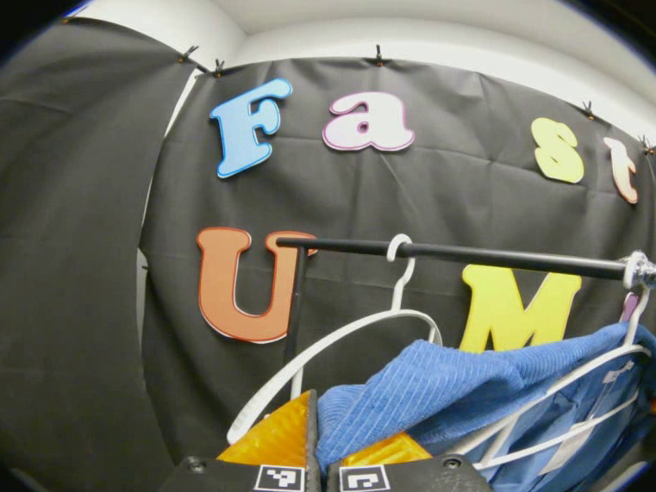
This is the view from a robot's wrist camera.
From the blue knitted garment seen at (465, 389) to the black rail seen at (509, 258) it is 15.4 cm.
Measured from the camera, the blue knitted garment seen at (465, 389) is 9.4 cm away.
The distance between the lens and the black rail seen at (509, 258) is 19.9 cm.
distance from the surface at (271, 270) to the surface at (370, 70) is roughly 71.8 cm
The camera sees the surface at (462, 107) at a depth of 59.3 cm.
